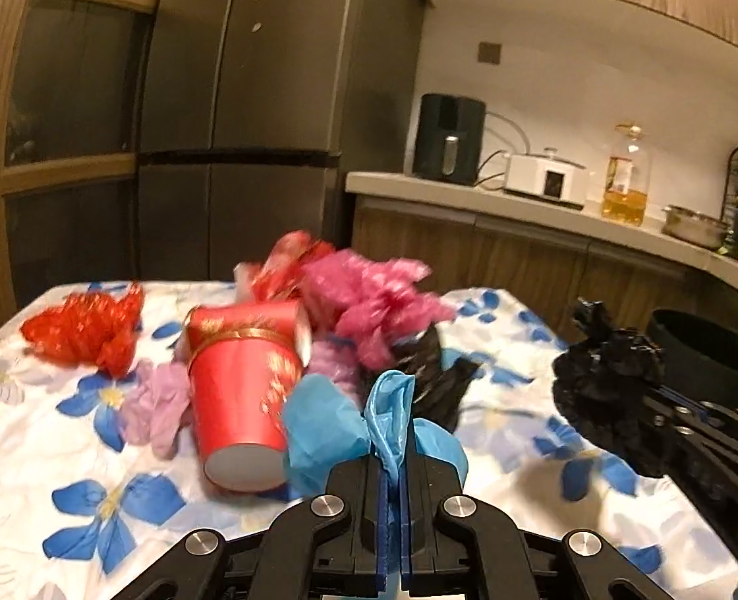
Input: Which would the camera see as farther away: the surface at (487, 344) or the surface at (351, 561)?
Output: the surface at (487, 344)
Input: The surface at (596, 59) further away than the surface at (322, 504)?
Output: yes
Input: What is the depth value of the surface at (526, 419)?
Output: 313 mm
Input: Could you estimate how far the surface at (476, 306) is from the camera?
Output: 635 mm
Input: Distance, the surface at (476, 306) to the surface at (539, 34)?
Output: 1282 mm
Input: What is the depth value of the surface at (539, 34)?
Output: 1203 mm
